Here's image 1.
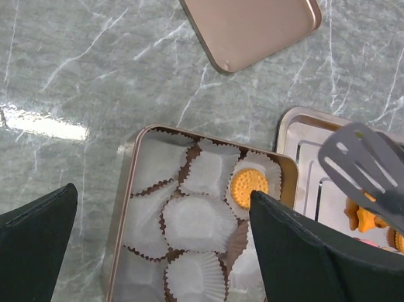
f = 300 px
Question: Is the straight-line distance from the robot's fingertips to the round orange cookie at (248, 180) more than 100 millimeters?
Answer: Yes

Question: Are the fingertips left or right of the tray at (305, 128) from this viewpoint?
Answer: Left

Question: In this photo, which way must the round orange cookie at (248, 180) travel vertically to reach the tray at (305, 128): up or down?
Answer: Up

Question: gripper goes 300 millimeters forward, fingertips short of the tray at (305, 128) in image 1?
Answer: No

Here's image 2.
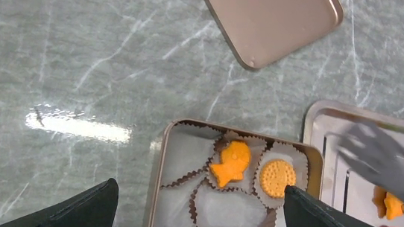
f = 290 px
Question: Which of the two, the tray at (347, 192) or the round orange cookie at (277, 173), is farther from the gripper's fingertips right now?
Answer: The tray

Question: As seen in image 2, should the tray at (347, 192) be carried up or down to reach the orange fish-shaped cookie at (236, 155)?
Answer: Up

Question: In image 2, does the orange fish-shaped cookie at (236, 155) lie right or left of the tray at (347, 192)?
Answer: Left

